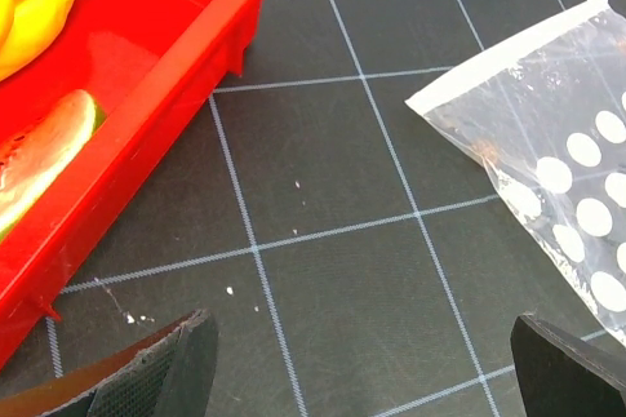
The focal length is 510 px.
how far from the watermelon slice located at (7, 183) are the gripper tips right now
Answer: It's 183 mm.
